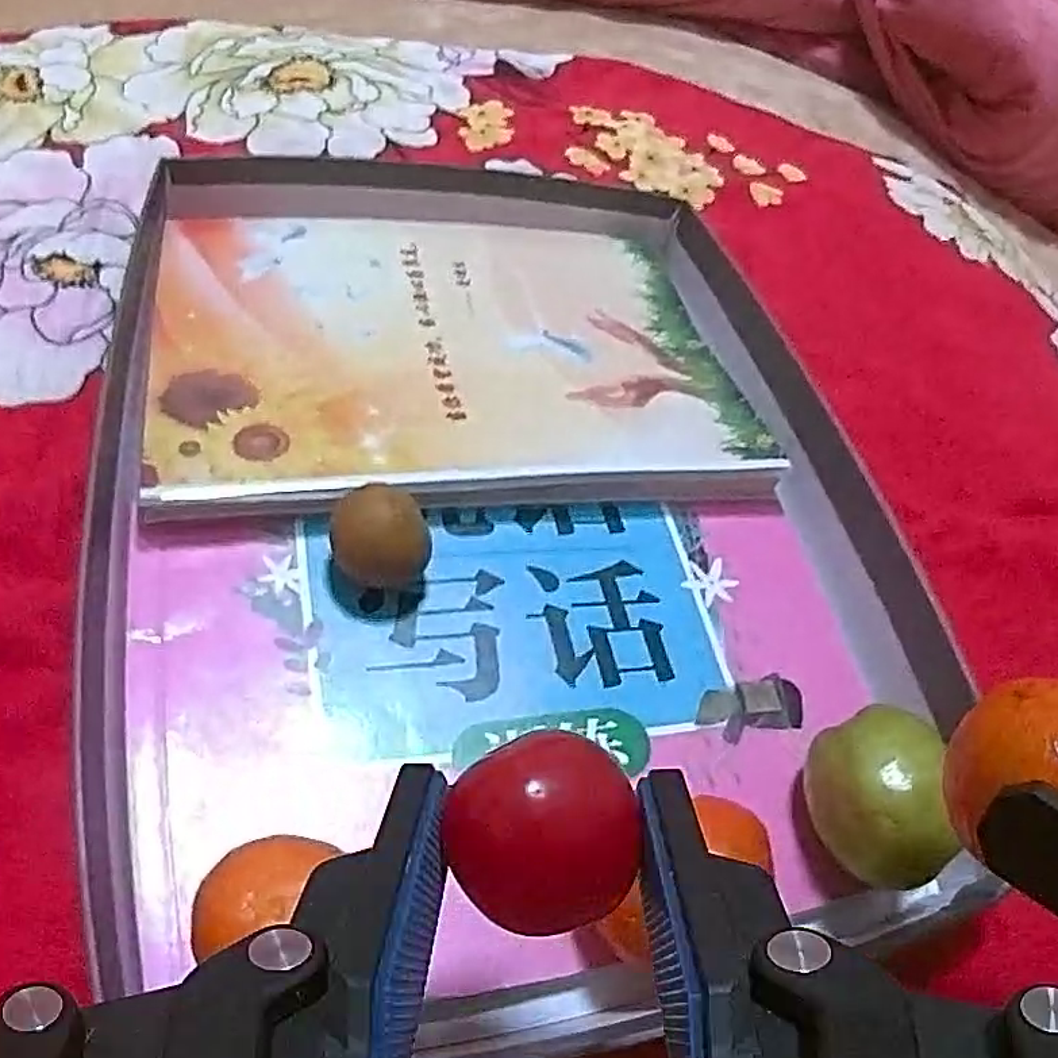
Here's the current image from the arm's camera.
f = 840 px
Prompt: Is it wrong to say that the small brown fruit at (379, 531) sits left of the green fruit at (878, 808) from the camera's point of view?
Response: no

Prompt: Suppose a sheet of paper hides the photo's right half. Would most of the grey tray at (102, 599) be hidden?
Response: no

Prompt: Would it be a mistake to describe the red tomato at (543, 831) as being to the left of the small brown fruit at (379, 531) in this photo?
Response: yes

Prompt: If a photographer sorted just the small brown fruit at (379, 531) and the red tomato at (543, 831) into near and far layers, would the red tomato at (543, 831) go in the foreground or the background?
Response: the foreground

Prompt: Which side of the green fruit at (878, 808) is the midpoint between the green fruit at (878, 808) and the red tomato at (543, 831), left or right?
Response: left

